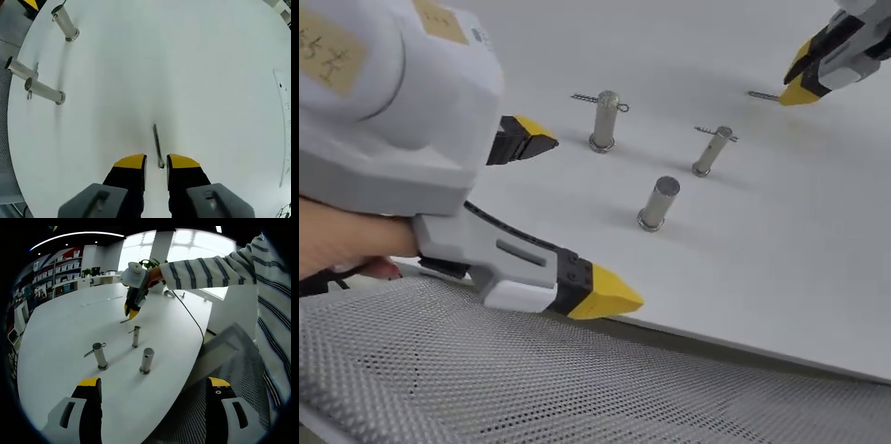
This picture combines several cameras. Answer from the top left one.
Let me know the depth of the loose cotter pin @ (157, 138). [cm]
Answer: I'd estimate 13.4 cm.
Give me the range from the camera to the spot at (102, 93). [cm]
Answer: That's 14.0 cm.
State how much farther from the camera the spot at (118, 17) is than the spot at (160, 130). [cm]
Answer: The spot at (118, 17) is farther by 2.3 cm.
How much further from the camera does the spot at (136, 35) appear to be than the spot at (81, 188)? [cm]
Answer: The spot at (136, 35) is farther by 3.3 cm.
